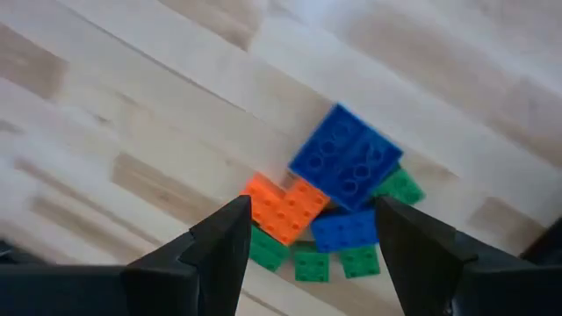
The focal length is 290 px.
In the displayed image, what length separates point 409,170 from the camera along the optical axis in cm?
24.1

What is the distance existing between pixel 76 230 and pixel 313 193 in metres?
0.271

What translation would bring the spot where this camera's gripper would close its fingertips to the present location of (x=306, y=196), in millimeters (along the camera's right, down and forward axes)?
(9, 11, 130)

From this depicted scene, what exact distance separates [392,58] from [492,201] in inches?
5.82

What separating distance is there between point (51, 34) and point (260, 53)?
0.192 metres

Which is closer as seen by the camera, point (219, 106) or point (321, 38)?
point (321, 38)

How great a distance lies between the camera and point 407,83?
8.72 inches

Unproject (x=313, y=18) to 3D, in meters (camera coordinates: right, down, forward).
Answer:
(0.023, -0.110, 0.218)

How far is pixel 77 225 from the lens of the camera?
310mm

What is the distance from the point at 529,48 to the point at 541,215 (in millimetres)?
136

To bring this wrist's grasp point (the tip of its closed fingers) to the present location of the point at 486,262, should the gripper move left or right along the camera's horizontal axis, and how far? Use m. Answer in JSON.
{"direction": "right", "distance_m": 0.031}

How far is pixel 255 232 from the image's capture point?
259 mm

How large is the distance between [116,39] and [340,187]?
23.0 centimetres

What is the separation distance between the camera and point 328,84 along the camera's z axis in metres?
0.230

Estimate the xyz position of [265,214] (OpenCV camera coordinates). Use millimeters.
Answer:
(-16, 47, 250)

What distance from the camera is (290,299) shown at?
29.8 centimetres

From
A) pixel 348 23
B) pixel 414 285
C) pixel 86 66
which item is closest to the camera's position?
pixel 414 285

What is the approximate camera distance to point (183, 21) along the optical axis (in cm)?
23.2

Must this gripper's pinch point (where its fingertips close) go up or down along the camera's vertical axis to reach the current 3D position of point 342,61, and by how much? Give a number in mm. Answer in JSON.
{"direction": "up", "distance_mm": 97}

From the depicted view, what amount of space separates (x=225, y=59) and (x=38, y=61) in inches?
7.13

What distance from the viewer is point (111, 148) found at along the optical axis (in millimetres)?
276

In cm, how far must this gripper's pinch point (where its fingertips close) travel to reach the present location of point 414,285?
4.4

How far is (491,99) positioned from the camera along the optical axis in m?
0.216

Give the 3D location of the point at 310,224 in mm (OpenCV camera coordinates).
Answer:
(23, 56, 249)

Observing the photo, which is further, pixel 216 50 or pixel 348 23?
pixel 216 50

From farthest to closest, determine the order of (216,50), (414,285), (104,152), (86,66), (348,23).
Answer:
(104,152) > (86,66) > (216,50) > (348,23) > (414,285)

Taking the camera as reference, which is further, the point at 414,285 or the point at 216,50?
the point at 216,50
